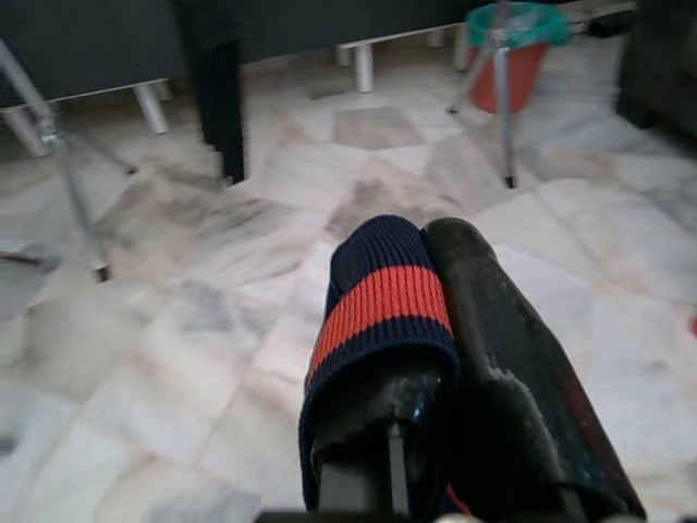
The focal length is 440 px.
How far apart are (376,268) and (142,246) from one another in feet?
3.733

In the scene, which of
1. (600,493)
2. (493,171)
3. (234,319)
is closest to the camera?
(600,493)

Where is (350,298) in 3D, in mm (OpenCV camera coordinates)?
(0, 6, 66)

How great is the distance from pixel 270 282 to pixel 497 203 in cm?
58.6

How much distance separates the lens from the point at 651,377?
78.0 centimetres

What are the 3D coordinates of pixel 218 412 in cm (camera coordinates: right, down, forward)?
(-23.8, 28.1, 79.1)

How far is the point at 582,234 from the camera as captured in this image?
1.004 m

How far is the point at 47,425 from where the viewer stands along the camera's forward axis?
2.639 feet

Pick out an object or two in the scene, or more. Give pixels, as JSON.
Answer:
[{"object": "red band", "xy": [380, 311]}]

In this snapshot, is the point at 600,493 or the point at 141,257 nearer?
the point at 600,493

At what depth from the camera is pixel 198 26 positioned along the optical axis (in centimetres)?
83.0

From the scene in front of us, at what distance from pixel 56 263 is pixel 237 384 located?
60.1cm

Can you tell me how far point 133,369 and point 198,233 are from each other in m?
0.370

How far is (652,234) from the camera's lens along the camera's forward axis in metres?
0.990

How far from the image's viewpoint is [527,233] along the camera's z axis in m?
1.017

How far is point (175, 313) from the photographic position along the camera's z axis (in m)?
0.935

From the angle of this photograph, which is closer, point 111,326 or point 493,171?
point 111,326

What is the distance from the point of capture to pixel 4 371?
0.876 metres
